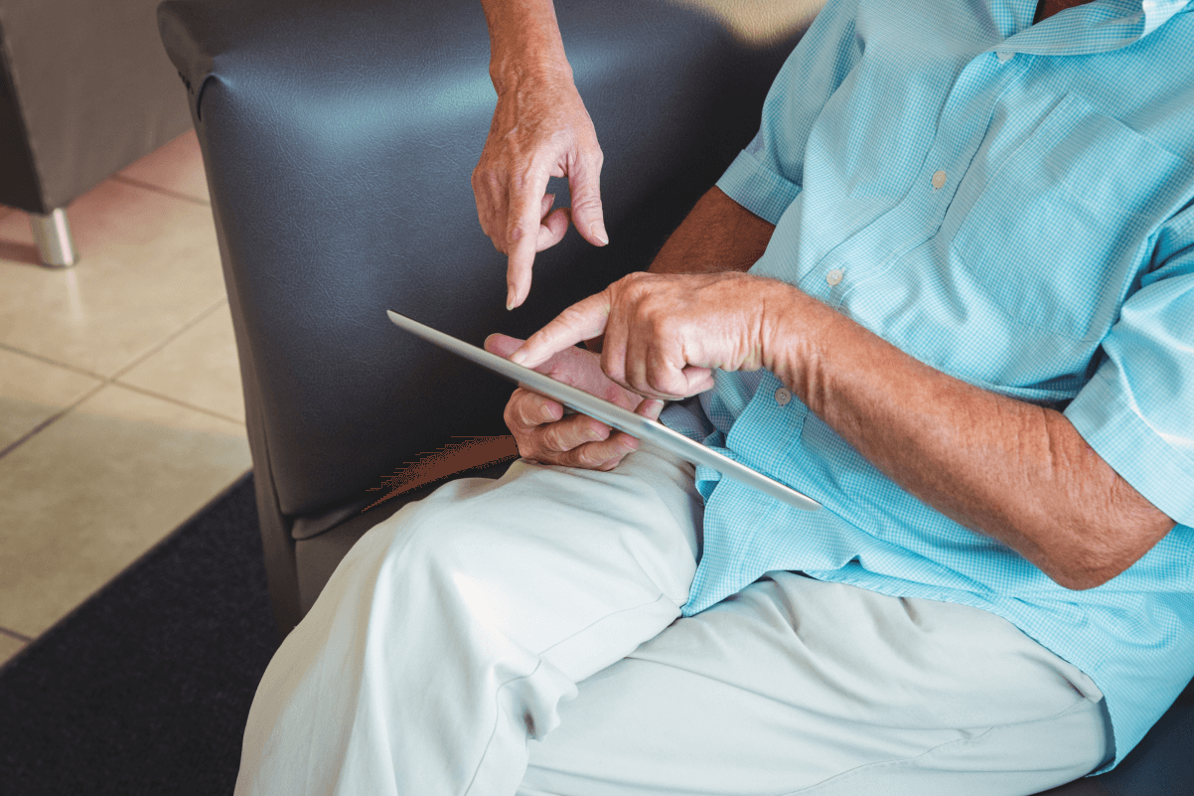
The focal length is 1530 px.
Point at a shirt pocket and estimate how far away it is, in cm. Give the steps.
Location: (1064, 224)
Endpoints: (1004, 314), (1126, 125)
Span in pixels = √((1126 - 1004)² + (314 - 125)²) = 225 px
True span ≈ 12.3 cm
Depth = focal length × true span / span in pixels = 1530 × 12.3 / 225 = 83.6 cm
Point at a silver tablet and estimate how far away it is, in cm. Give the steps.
Location: (608, 413)
Endpoints: (385, 313), (820, 507)
Span in pixels = √((820 - 385)² + (507 - 313)²) = 476 px
True span ≈ 23.5 cm
Depth = focal length × true span / span in pixels = 1530 × 23.5 / 476 = 75.5 cm
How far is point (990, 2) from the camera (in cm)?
90.2
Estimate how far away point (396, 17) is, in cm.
94.8
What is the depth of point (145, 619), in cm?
124.5
